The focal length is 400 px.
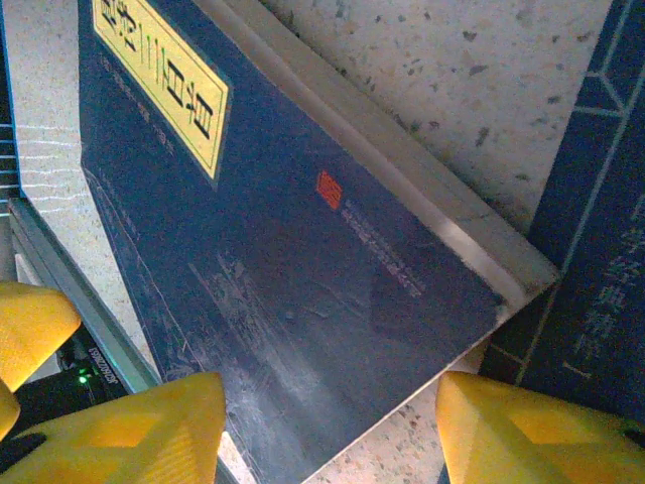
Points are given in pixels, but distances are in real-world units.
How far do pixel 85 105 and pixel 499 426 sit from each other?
20.7 cm

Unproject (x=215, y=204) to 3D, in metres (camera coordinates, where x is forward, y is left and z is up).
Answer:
(0.117, 0.032, 0.012)

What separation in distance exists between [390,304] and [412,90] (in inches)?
2.06

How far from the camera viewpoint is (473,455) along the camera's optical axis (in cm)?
7.3

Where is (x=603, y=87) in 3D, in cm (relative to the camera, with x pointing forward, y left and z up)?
(6.6, -4.7, 2.7)

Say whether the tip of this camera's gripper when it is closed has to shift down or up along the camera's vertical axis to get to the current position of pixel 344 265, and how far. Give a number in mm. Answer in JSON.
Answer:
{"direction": "up", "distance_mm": 30}

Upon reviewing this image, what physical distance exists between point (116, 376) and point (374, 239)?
0.290m

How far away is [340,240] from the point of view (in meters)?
0.084

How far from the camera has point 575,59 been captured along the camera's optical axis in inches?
2.82

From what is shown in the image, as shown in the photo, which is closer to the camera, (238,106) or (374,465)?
(238,106)

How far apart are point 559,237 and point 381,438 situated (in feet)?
0.265

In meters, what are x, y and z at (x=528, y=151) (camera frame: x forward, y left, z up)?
(0.080, -0.042, 0.019)

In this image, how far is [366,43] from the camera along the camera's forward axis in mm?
101

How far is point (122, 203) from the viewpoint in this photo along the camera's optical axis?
176 mm

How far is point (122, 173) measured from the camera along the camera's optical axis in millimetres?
167

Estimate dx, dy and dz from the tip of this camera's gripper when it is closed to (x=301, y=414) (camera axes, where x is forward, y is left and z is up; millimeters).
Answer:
(17, 8, -13)

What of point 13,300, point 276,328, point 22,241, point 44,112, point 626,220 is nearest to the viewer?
point 626,220

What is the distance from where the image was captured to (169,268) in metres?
0.154

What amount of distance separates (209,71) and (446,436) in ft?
0.341

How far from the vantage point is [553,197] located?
74mm

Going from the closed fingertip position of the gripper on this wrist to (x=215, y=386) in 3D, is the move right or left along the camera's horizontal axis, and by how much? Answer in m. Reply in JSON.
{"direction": "left", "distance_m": 0.025}

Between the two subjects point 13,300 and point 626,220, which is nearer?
point 626,220

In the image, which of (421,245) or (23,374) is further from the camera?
(23,374)

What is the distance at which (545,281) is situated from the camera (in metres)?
0.069

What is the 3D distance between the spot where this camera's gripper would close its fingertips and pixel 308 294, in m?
0.024

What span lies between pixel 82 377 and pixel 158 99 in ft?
0.846

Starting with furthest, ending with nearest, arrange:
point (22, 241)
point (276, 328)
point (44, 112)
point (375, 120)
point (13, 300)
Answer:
point (22, 241), point (44, 112), point (13, 300), point (276, 328), point (375, 120)
